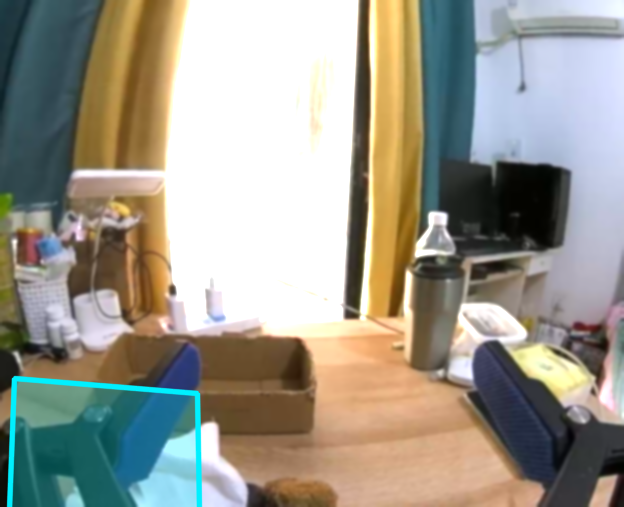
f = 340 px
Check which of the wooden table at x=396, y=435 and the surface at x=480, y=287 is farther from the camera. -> The surface at x=480, y=287 is farther.
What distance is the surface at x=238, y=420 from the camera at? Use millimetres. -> The depth is 327 millimetres.
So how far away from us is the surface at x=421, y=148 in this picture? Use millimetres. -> About 1127 millimetres.
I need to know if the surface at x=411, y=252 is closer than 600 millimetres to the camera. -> No
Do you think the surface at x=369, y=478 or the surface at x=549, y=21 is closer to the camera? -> I'd say the surface at x=369, y=478.
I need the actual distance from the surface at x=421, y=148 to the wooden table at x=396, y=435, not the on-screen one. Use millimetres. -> 1023 millimetres
